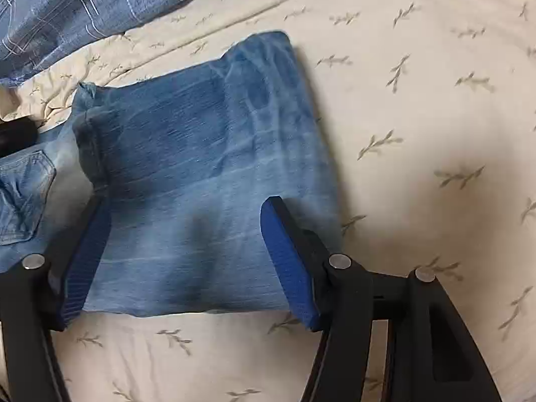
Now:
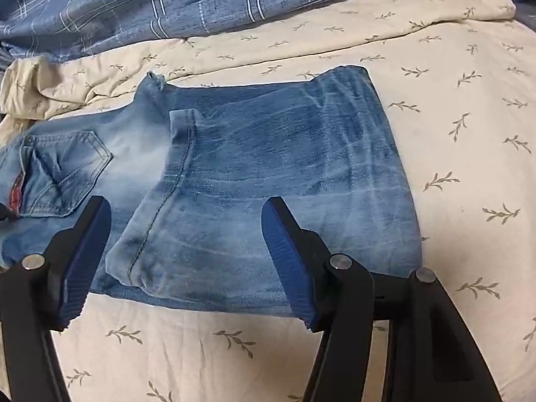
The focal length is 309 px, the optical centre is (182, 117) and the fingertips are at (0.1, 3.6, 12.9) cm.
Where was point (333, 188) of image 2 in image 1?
[238, 163]
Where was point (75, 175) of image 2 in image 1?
[32, 198]
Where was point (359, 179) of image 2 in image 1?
[264, 148]
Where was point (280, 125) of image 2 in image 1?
[184, 104]
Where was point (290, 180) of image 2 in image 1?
[196, 163]
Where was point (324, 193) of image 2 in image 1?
[228, 170]
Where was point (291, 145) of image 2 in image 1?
[196, 124]
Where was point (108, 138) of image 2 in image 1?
[53, 155]
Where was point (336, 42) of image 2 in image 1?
[261, 3]
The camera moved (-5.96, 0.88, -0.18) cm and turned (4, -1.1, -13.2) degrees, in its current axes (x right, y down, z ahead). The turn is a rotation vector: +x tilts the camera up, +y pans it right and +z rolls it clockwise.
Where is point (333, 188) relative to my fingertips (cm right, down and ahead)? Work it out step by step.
Same point in image 1: (238, 163)
Lens distortion: too large to triangulate
Depth ≈ 16.6 cm
Right of the camera ≈ 9.1 cm
Down from the camera ≈ 4.2 cm
From the fingertips = (right, down, depth) - fingertips = (9.1, 4.2, 16.6) - (0.1, 3.6, 12.9) = (9.0, 0.6, 3.7) cm
Between the fingers? no
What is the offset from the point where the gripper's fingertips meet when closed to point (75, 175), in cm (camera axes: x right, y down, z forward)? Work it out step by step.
Same point in image 1: (32, 198)
Lens distortion: too large to triangulate
Depth ≈ 27.0 cm
Right of the camera ≈ -9.9 cm
Down from the camera ≈ 5.3 cm
From the fingertips = (right, down, depth) - fingertips = (-9.9, 5.3, 27.0) - (0.1, 3.6, 12.9) = (-10.0, 1.7, 14.1) cm
Between the fingers? no
